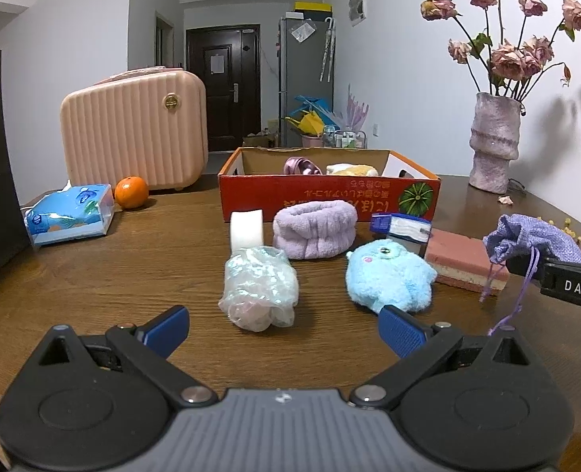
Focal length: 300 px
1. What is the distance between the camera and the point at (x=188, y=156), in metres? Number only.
0.516
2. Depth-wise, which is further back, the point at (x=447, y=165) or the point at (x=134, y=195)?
point at (x=447, y=165)
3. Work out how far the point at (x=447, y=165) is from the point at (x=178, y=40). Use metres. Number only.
4.178
